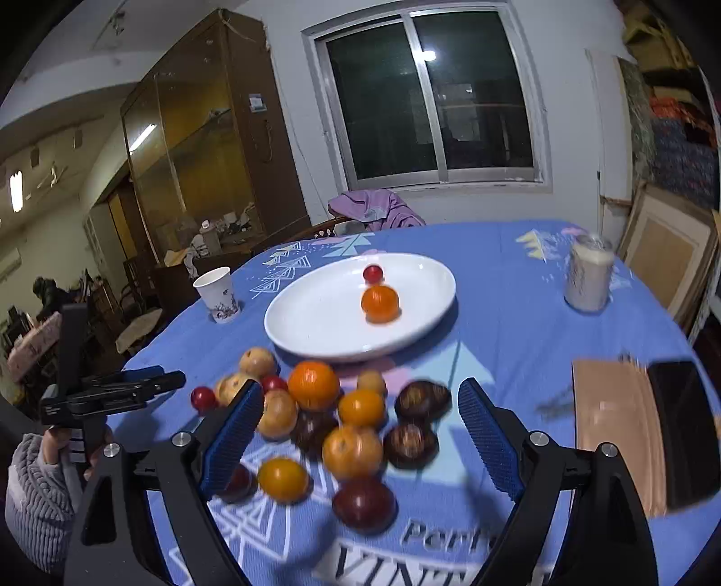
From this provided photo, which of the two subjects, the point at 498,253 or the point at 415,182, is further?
the point at 415,182

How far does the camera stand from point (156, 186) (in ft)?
4.397

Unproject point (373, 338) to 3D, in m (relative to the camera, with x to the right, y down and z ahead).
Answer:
(0.013, 0.036, 0.323)

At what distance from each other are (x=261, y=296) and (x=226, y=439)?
46.8 cm

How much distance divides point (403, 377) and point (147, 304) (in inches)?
84.97

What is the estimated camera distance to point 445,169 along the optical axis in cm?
131.1

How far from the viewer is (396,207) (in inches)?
44.51

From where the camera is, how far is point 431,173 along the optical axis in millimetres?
1373

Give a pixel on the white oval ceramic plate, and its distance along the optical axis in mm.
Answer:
[316, 325], 374 mm

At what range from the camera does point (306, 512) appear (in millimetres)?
161

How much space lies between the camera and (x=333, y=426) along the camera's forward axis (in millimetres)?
199

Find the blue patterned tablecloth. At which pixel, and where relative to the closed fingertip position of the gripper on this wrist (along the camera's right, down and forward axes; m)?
[518,289], offset (0.222, -0.063, 0.222)

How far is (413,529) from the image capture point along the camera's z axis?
137 mm

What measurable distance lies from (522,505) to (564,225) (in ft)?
2.175

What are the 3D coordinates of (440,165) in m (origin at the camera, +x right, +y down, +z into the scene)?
(0.416, -0.759, 1.308)

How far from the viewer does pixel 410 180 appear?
4.715 ft

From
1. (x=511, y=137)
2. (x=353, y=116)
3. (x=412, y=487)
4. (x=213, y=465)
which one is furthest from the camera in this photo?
(x=353, y=116)

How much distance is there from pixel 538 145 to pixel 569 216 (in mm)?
401

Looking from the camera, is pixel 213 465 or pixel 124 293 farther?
pixel 124 293
